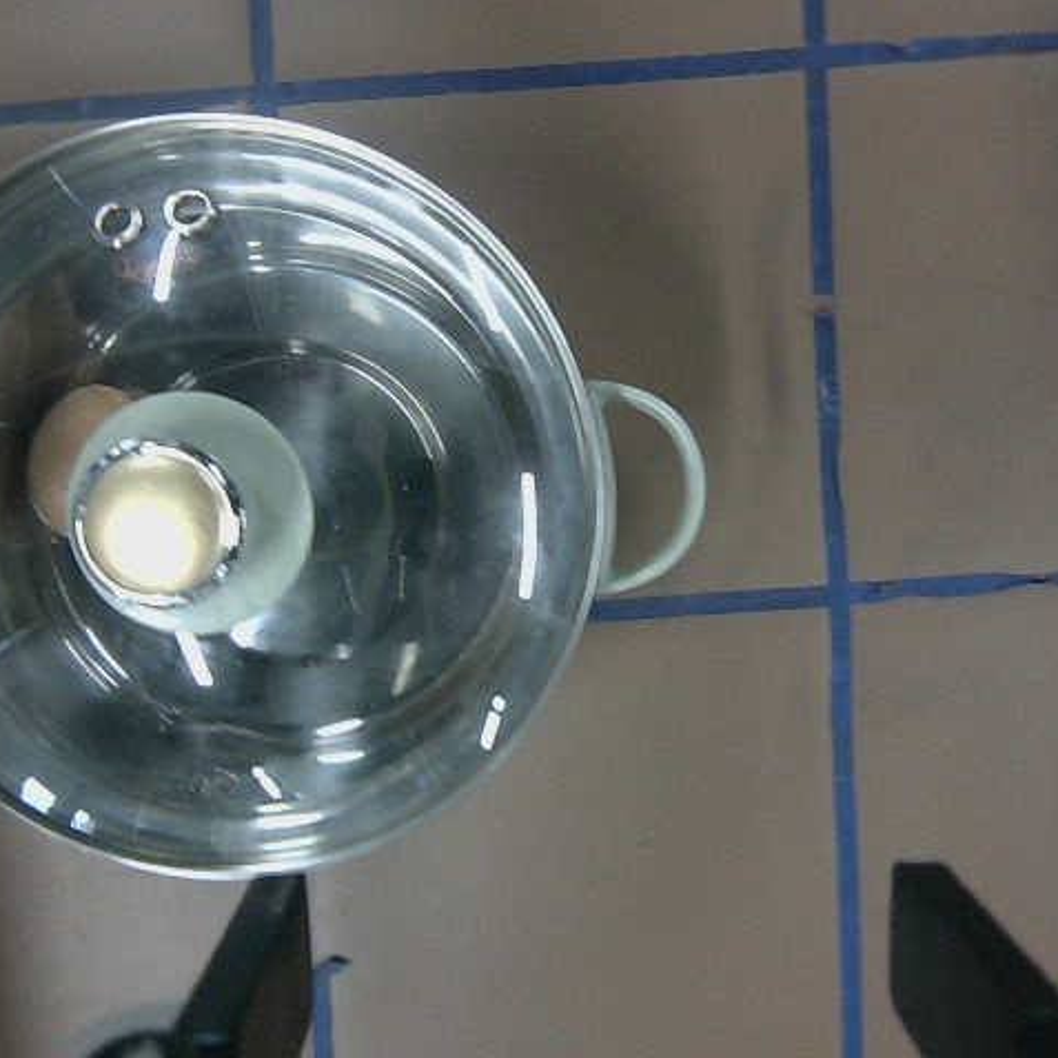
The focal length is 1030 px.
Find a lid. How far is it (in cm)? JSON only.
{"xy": [262, 265], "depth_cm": 38.6}
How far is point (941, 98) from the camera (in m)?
0.449
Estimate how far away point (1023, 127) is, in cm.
45.0
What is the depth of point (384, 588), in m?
0.415
